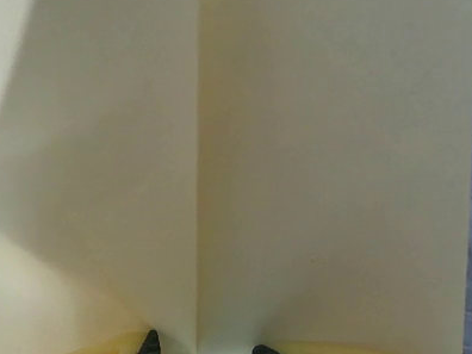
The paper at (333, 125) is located 5 cm from the end effector's fingertips.
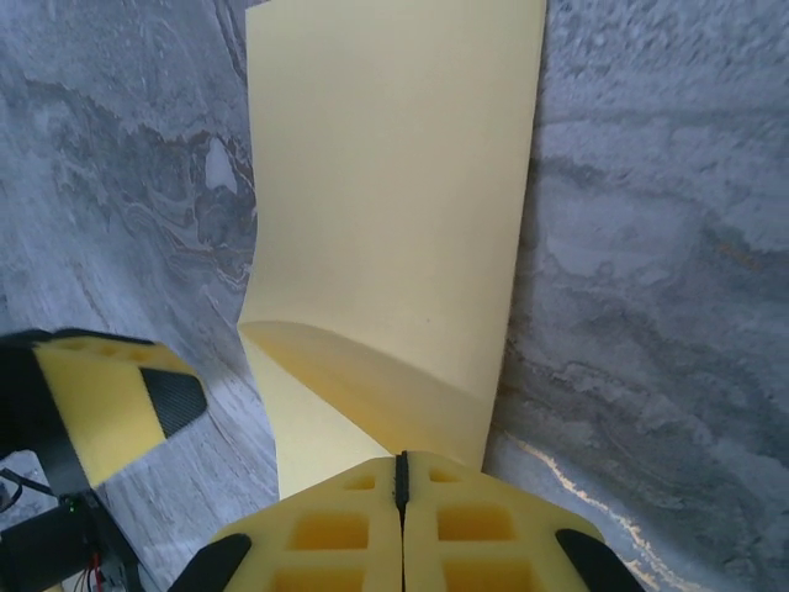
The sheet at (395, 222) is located 6 cm from the end effector's fingertips.
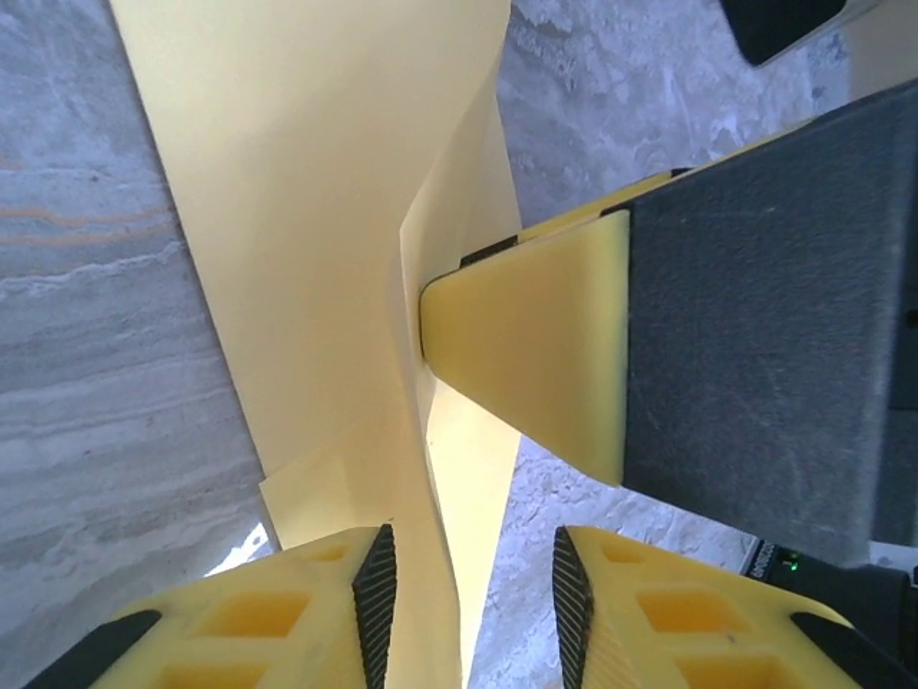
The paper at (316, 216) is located 7 cm from the end effector's fingertips.
